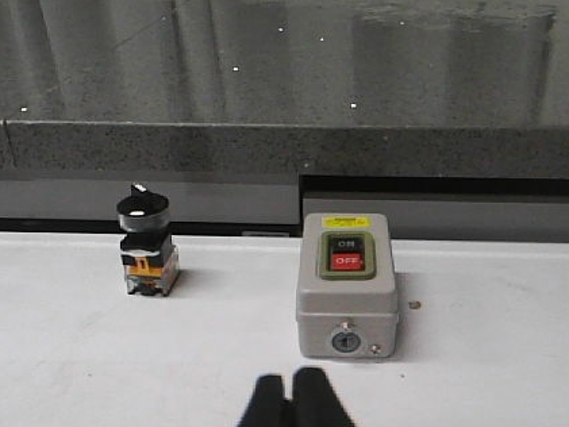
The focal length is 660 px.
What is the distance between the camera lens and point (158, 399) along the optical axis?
1.210ft

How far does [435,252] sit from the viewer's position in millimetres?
507

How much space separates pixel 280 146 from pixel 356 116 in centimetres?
6.2

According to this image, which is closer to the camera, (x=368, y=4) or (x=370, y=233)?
(x=370, y=233)

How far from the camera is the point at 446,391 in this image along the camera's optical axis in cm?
36.8

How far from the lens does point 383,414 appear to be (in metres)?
0.353

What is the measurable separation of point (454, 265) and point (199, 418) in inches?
9.05

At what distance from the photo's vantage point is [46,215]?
0.555 metres

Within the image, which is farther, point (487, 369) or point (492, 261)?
point (492, 261)

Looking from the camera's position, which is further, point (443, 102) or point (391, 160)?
point (443, 102)

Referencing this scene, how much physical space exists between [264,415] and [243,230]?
17.83 inches

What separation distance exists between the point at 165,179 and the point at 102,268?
0.084 m

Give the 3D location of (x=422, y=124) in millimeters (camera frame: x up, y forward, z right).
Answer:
(64, 483, 99)

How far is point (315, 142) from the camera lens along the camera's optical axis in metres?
0.488

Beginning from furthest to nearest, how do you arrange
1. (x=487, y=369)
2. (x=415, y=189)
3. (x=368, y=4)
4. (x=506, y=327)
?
(x=368, y=4) > (x=415, y=189) > (x=506, y=327) > (x=487, y=369)

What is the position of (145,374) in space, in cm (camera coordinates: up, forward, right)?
(-9.5, 38.8, -8.2)

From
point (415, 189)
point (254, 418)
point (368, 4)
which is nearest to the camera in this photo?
point (254, 418)

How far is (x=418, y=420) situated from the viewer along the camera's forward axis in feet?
1.140

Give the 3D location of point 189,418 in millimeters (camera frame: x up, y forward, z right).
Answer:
(-110, 355, -51)

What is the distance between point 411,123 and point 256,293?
0.166 meters

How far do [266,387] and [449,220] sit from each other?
1.435 feet

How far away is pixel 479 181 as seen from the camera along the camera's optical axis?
1.662 feet

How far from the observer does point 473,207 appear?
1.689ft
